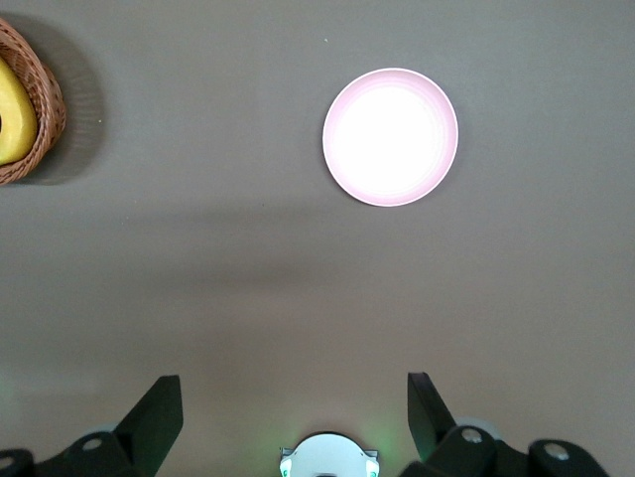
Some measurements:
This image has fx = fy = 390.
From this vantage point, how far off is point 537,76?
From where the picture was taken, point 537,76 is about 0.55 meters away.
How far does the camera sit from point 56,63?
In camera coordinates, point 56,63 has a depth of 0.59 meters.
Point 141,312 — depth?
In camera coordinates, point 141,312 has a depth of 0.68 meters.
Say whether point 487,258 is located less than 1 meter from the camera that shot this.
yes
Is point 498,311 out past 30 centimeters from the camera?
yes
